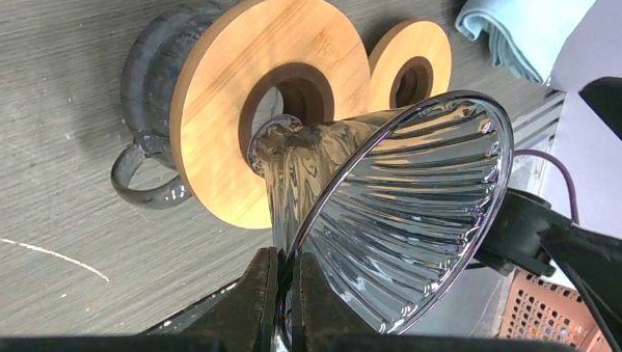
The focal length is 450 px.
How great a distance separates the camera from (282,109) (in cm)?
25.1

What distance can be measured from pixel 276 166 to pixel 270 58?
0.186ft

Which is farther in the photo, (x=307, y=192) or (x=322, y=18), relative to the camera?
(x=322, y=18)

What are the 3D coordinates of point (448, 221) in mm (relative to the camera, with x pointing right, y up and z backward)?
(56, -19, -186)

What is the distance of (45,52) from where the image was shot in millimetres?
241

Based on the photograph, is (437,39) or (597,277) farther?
(437,39)

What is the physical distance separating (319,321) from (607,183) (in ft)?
2.60

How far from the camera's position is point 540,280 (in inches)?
33.10

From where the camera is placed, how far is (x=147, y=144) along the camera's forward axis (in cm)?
26.6

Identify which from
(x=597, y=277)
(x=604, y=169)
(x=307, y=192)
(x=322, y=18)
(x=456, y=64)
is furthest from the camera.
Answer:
(x=604, y=169)

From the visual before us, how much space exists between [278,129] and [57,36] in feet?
0.45

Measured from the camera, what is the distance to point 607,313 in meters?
0.18

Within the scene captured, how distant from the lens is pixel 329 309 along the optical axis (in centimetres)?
9.0

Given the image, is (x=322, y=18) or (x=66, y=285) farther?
(x=66, y=285)

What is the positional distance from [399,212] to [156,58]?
0.16m

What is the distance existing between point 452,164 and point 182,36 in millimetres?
160

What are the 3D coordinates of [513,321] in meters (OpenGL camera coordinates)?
(0.409, -0.295, -0.907)

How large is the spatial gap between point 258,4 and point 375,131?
9.4 cm

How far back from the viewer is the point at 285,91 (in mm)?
241

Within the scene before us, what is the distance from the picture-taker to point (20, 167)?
0.823ft

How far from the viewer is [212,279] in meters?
0.38

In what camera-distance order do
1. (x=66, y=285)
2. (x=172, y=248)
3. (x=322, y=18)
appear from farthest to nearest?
(x=172, y=248) > (x=66, y=285) > (x=322, y=18)

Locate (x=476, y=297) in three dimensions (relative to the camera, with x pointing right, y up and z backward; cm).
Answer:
(29.9, -22.1, -81.7)
